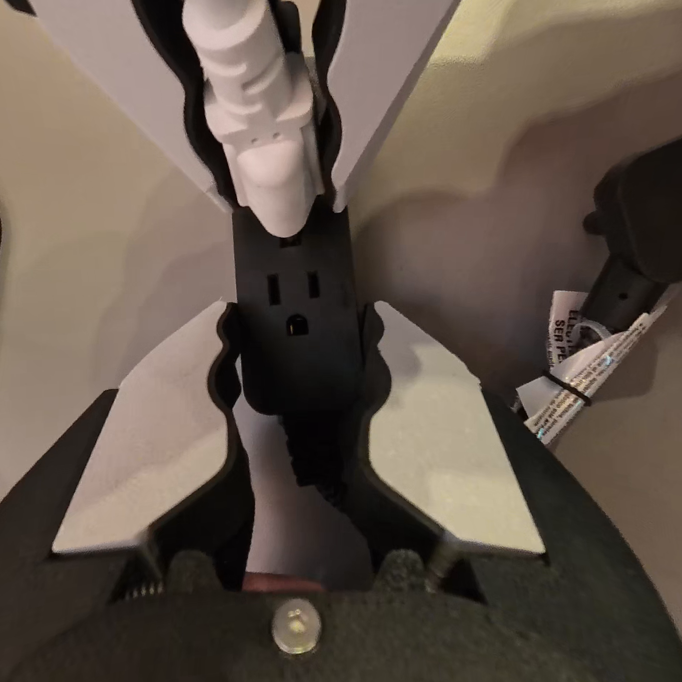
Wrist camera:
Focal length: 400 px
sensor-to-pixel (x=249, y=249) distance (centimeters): 12.4
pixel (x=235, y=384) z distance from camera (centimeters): 10.6
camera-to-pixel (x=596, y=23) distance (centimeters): 15.8
